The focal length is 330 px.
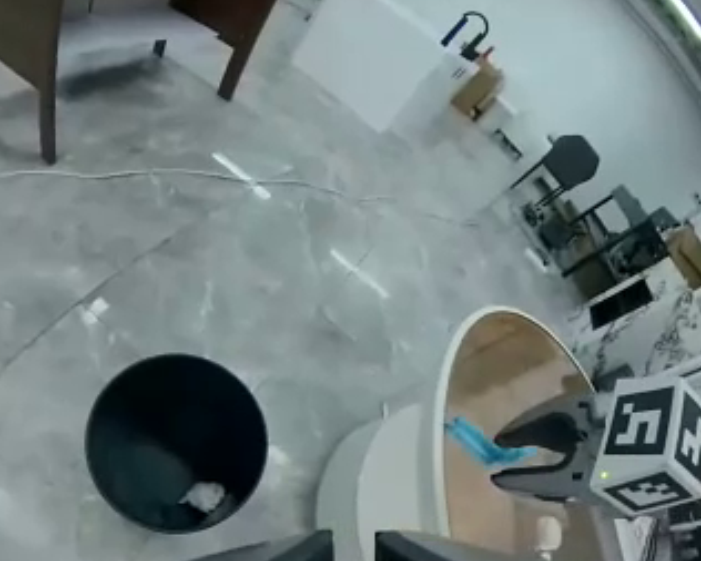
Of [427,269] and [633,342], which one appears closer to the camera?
[427,269]

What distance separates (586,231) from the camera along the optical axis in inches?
128.46

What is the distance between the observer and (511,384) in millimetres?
592

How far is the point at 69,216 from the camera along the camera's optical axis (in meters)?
0.650

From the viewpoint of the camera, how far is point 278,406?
2.171 feet

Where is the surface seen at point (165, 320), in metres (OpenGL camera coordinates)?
(-0.381, -0.068, -0.640)

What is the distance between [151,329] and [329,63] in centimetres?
174.3

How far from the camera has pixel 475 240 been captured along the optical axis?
5.882ft

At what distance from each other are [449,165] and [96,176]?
81.24 inches

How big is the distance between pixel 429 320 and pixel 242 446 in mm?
833

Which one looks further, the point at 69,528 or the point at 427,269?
the point at 427,269

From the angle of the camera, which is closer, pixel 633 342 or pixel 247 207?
pixel 247 207

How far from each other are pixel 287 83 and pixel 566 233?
2.384 meters

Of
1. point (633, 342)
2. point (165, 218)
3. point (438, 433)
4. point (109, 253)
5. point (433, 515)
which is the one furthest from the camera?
point (633, 342)

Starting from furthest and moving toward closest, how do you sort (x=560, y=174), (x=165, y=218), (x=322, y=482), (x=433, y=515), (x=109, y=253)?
(x=560, y=174) > (x=165, y=218) > (x=109, y=253) > (x=322, y=482) > (x=433, y=515)

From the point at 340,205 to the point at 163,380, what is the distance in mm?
940

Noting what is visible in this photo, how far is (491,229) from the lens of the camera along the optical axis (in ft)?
6.756

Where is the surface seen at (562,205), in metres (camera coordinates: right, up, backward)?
(2.731, 1.100, -4.114)

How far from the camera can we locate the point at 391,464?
0.507 meters

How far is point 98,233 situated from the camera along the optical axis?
666 millimetres

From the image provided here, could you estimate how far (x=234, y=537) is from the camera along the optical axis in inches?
17.97

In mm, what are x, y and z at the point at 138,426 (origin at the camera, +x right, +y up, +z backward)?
(-345, -218, -448)

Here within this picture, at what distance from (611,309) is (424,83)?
1710 millimetres
